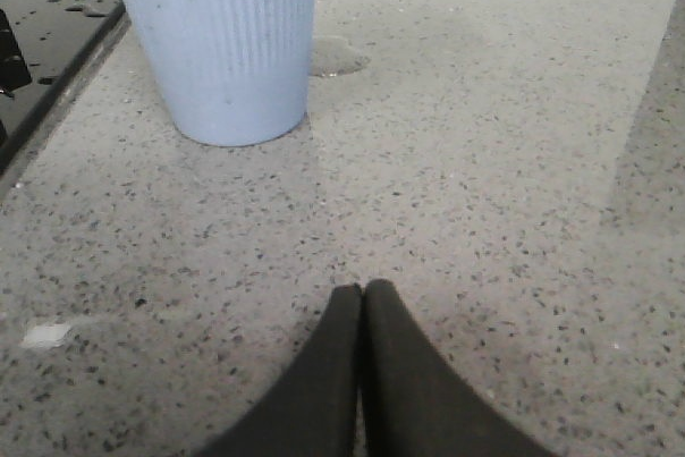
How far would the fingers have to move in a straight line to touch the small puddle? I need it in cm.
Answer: 20.0
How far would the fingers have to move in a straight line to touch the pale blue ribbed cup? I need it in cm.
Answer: 11.8
